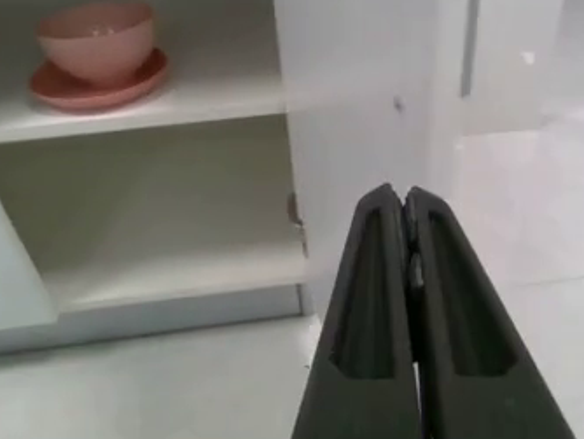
[request] Edge to edge, how wide is the pink bowl at pixel (79, 51)? Answer in a sentence.
[reply] My estimate is 0.124 m.
[request] In this picture, how far from the camera is the pink bowl at pixel (79, 51)? Tell me briefly.
[reply] Depth: 0.652 m.
[request] Tell me the distance between the camera and the pink plate. Answer in a sentence.
[reply] The depth is 0.680 m.
